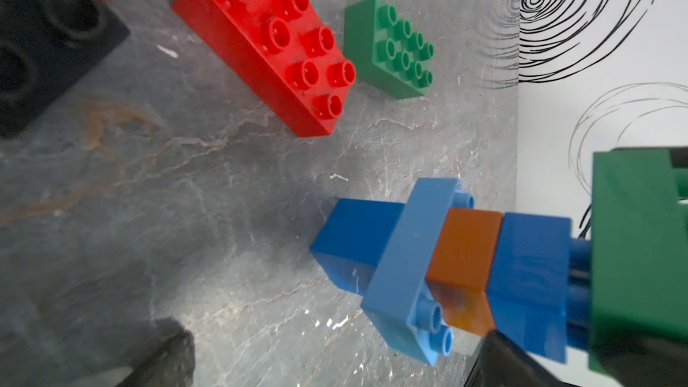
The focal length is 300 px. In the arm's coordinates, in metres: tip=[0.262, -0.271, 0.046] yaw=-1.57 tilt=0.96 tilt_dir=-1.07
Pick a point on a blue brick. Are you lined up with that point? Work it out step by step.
Blue brick: pixel (348, 247)
Going straight down, the gripper lands at: (260, 306)
Gap right in the image ≈ 0.033 m
Gap up in the image ≈ 0.018 m
Image right, in the arm's axes = (cos(yaw), sin(yaw)) = (cos(-1.57), sin(-1.57)) = (0.001, -1.000)
Image up, in the arm's axes = (-sin(yaw), cos(yaw)) = (1.000, 0.001)
Move = gap right × image right + gap up × image up = 0.033 × (0.001, -1.000) + 0.018 × (1.000, 0.001) = (0.018, -0.033) m
Target = tip + move = (0.262, -0.271) + (0.018, -0.033) = (0.280, -0.304) m
Length of the move = √(0.018² + (-0.033)²) = 0.038 m
Lined up (within 0.02 m)? 0.038 ≥ 0.02, so no
